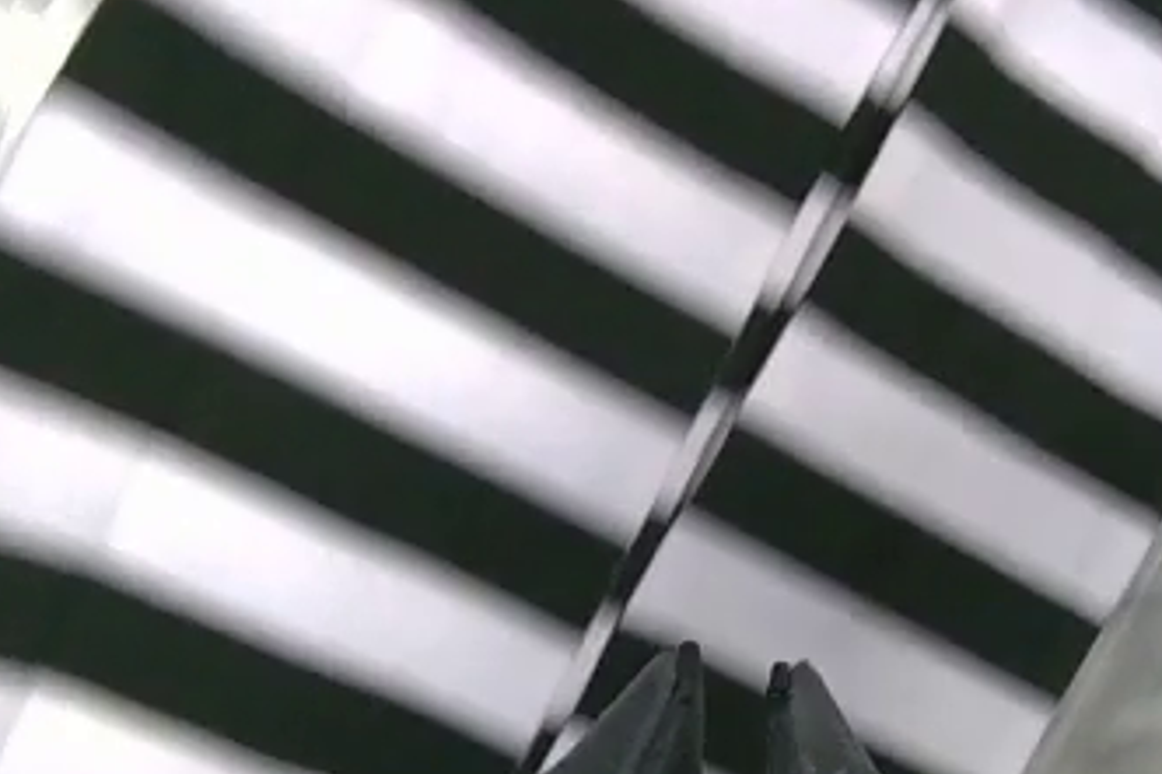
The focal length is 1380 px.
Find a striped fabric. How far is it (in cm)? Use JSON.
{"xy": [673, 159], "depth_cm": 22.3}
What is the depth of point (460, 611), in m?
0.224
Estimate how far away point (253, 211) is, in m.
0.204
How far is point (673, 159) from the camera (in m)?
0.223
